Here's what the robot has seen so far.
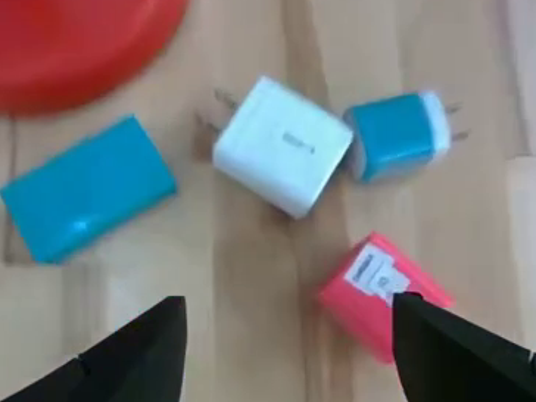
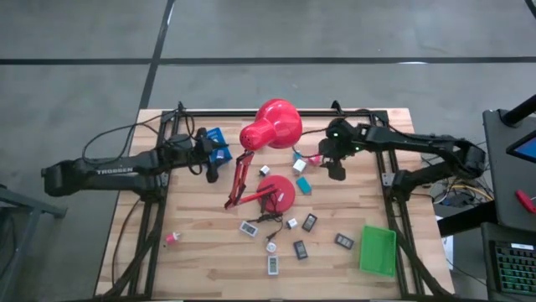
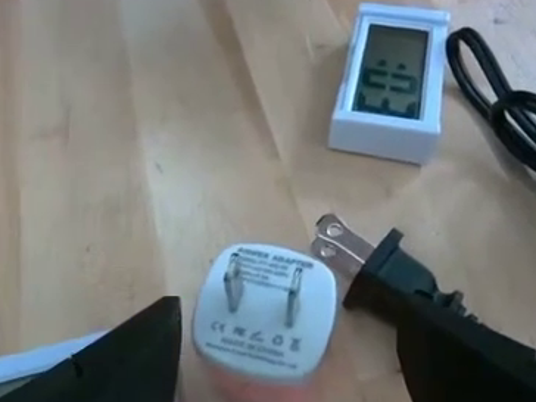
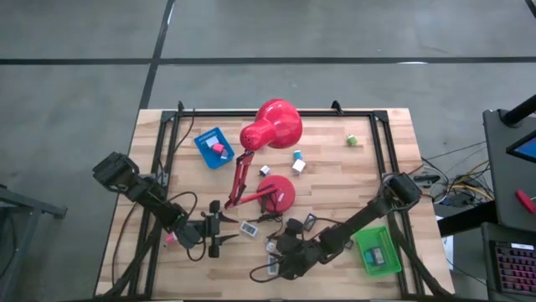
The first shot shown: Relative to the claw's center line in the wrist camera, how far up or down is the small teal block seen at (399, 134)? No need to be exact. up 27 millimetres
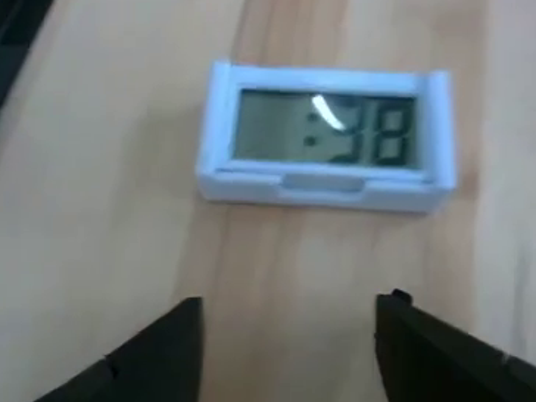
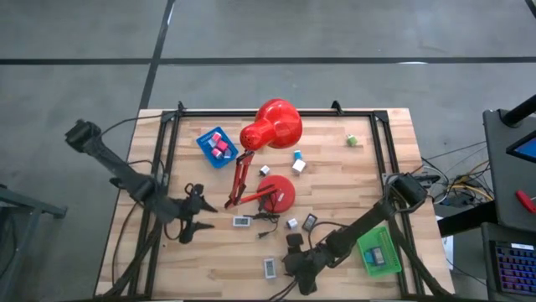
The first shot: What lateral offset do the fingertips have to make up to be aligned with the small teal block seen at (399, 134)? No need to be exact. right 48 millimetres
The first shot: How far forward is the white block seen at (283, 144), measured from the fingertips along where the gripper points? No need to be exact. 101 millimetres
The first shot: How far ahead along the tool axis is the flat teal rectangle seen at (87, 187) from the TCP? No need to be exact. 99 millimetres
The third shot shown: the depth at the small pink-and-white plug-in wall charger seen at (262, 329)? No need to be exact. 103 millimetres
